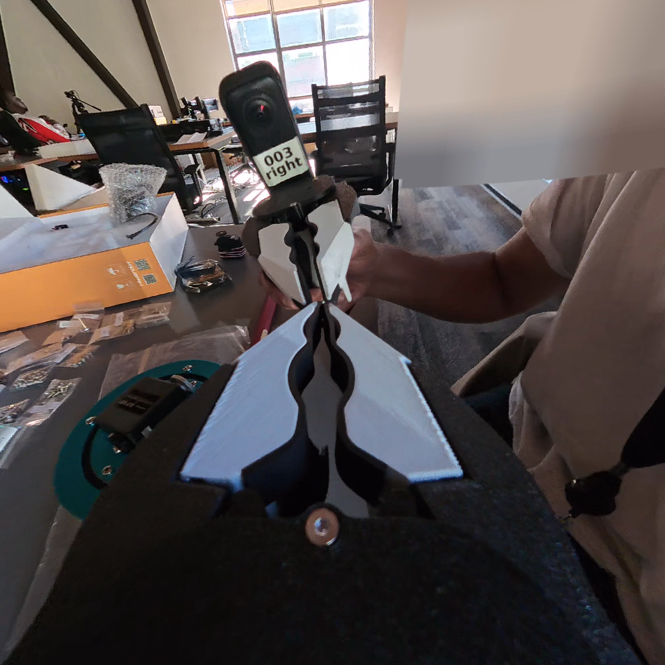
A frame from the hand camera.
Could you check which is nearer to the camera, the spot at pixel (199, 370) or the orange-and-white box at (66, 282)? Reply in plain English. -> Between the orange-and-white box at (66, 282) and the spot at pixel (199, 370), the nearer to the camera turns out to be the spot at pixel (199, 370).
Quick one: depth of the spot at pixel (334, 648)? A rough figure will do. Reply in plain English. -> The spot at pixel (334, 648) lies at roughly 4cm from the camera.
Which is closest to the camera between the spot at pixel (145, 5) and the spot at pixel (142, 149)? Reply in plain English. -> Of the spot at pixel (145, 5) and the spot at pixel (142, 149), nearest the camera position is the spot at pixel (142, 149).
Depth to the spot at pixel (142, 428), please. A rough figure will do. Reply in plain English. -> Along the camera's viewing axis, the spot at pixel (142, 428) is 17cm out.
Determine the additional camera distance of the spot at pixel (155, 46) over the spot at pixel (266, 106). A rough figure will do. Reply in plain English. -> Depth-wise, the spot at pixel (155, 46) exceeds the spot at pixel (266, 106) by 457cm.
